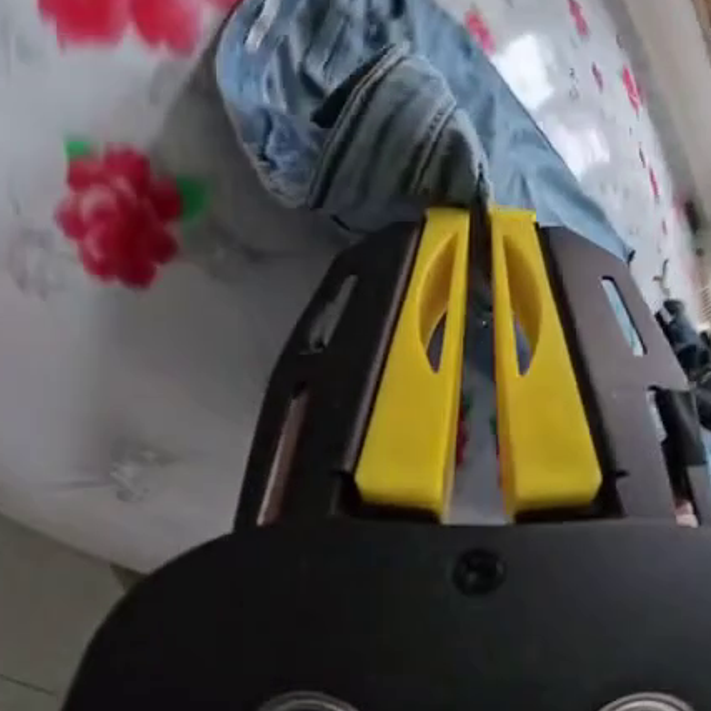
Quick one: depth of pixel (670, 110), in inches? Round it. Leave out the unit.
58
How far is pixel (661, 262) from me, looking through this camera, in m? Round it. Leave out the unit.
1.21
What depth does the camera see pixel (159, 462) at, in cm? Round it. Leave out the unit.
25
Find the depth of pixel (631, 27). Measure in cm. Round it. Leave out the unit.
121
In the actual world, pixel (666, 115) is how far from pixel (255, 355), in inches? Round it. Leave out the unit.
81
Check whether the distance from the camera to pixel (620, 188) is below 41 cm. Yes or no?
no
